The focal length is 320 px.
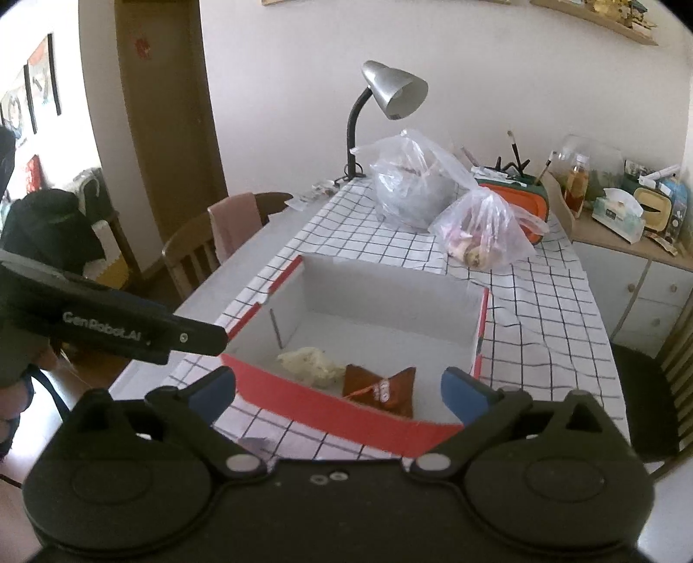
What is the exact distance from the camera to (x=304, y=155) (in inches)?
43.00

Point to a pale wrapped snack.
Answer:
[310, 366]

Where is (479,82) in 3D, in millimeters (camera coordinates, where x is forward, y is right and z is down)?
(755, 417, -641)

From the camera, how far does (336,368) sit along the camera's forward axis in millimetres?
391

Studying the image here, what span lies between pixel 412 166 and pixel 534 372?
499 millimetres

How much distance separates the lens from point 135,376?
0.429 meters

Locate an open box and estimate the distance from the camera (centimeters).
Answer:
(372, 312), 48.2 centimeters

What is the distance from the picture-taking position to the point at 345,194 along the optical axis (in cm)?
86.9

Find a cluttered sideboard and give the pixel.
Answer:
[625,247]

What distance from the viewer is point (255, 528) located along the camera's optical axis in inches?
1.55

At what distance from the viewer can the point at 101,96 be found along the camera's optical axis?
1.249m

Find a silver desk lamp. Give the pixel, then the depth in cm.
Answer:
(394,93), 61.8 cm

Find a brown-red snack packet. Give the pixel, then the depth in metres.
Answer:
[381,387], 0.338 metres

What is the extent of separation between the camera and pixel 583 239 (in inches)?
25.00

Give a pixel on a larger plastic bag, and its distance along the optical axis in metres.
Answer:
(412, 186), 0.661 metres

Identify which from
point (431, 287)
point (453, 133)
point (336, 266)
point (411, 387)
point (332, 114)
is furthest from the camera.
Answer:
point (332, 114)

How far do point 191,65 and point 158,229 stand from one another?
1359 mm

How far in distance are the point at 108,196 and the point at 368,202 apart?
1.679m

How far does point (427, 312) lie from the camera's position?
1.450ft

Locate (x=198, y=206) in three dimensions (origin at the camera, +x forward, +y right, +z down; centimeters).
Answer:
(243.1, -118.7, -73.4)

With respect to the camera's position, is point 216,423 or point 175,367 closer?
point 216,423

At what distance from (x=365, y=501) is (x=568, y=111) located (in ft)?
3.689

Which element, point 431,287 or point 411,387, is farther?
point 431,287
